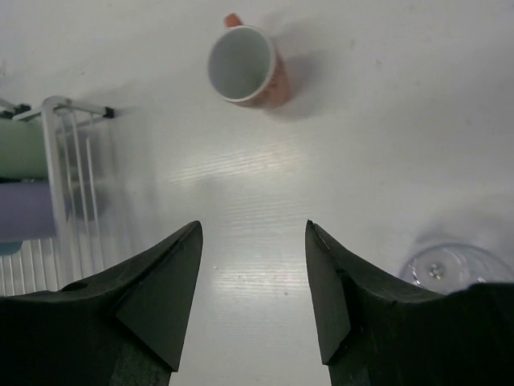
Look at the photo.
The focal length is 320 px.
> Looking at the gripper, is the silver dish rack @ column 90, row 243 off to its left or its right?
Left, that's it.
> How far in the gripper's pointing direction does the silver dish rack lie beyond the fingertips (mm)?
Something like 156 mm.
